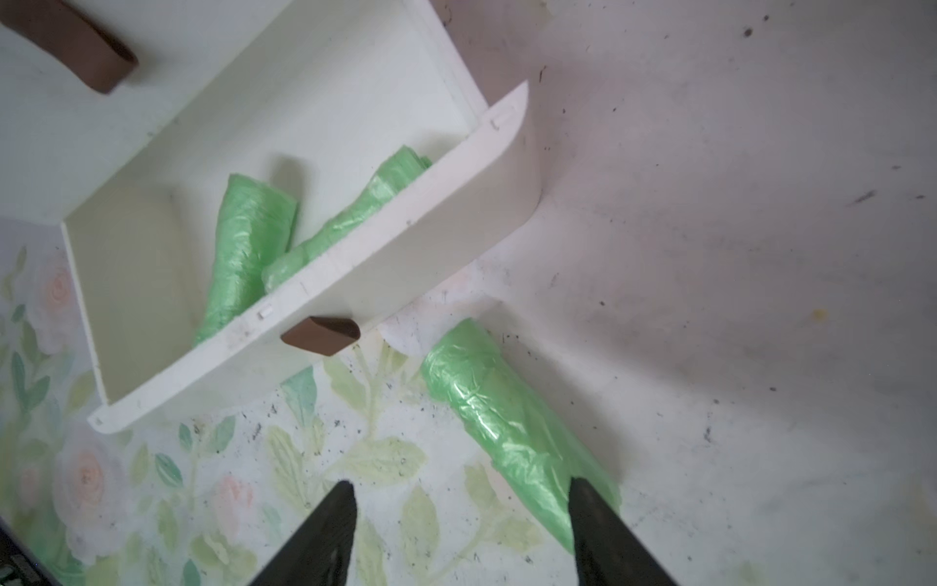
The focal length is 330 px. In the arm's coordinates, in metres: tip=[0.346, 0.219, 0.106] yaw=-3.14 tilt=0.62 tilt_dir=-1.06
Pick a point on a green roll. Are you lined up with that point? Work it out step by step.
Green roll: at (497, 421)
Going straight down, the gripper lands at: (503, 433)
Offset right in the image ≈ -0.003 m
Offset up in the image ≈ 0.005 m
Image right, in the arm's axes = (cos(yaw), sin(yaw)) = (cos(-3.14), sin(-3.14)) = (-1.000, -0.002)
Image up, in the arm's axes = (-sin(yaw), cos(yaw)) = (0.002, -1.000)
Move = offset right × image right + offset up × image up = -0.003 × (-1.000, -0.002) + 0.005 × (0.002, -1.000) = (0.003, -0.005) m
New position = tip + move = (0.346, 0.219) + (0.003, -0.005) = (0.349, 0.214) m
Length of the move = √(0.003² + (-0.005)²) = 0.006 m
Lined up (within 0.02 m)? 0.006 < 0.02, so yes
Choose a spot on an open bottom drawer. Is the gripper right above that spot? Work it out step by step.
Open bottom drawer: at (405, 238)
Going straight down, the gripper lands at: (503, 433)
Offset right in the image ≈ -0.033 m
Offset up in the image ≈ 0.078 m
Image right, in the arm's axes = (cos(yaw), sin(yaw)) = (cos(-3.14), sin(-3.14)) = (-1.000, -0.002)
Image up, in the arm's axes = (-sin(yaw), cos(yaw)) = (0.002, -1.000)
Move = offset right × image right + offset up × image up = -0.033 × (-1.000, -0.002) + 0.078 × (0.002, -1.000) = (0.033, -0.078) m
New position = tip + move = (0.346, 0.219) + (0.033, -0.078) = (0.379, 0.141) m
Length of the move = √(0.033² + (-0.078)²) = 0.085 m
Lined up (within 0.02 m)? 0.085 ≥ 0.02, so no
